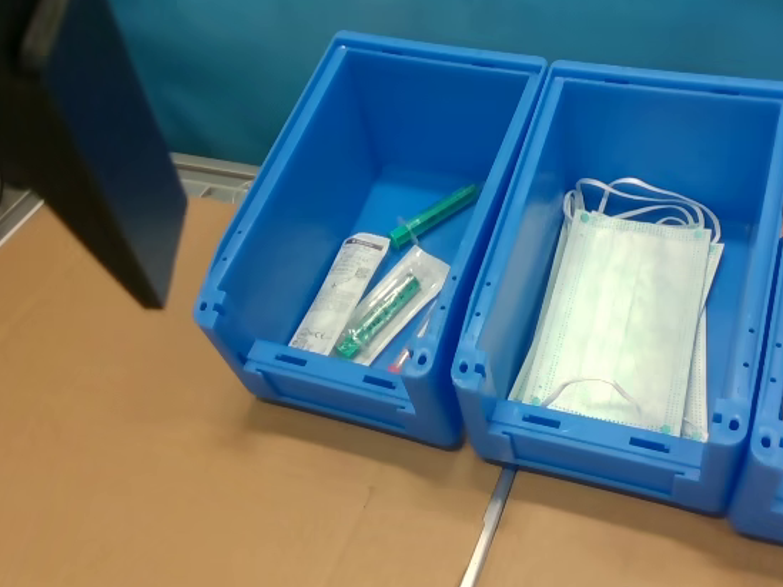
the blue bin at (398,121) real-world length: 10.2 inches
